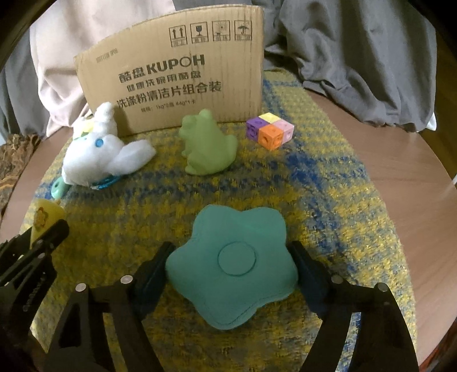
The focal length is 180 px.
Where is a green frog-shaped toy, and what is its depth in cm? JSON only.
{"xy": [210, 151], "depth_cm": 15.0}
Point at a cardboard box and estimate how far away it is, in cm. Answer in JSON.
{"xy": [172, 66], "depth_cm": 14.2}
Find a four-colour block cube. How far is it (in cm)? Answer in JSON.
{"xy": [267, 129], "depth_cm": 17.3}
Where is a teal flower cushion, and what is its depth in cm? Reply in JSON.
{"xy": [235, 265], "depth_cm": 9.0}
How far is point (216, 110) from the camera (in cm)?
19.6
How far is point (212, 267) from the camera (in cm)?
9.0
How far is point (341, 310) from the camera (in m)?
0.05
